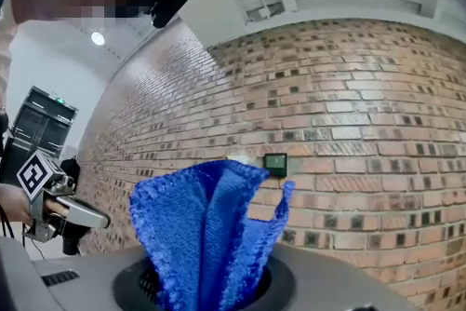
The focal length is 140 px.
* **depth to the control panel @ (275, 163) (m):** 0.532
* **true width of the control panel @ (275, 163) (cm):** 9.5
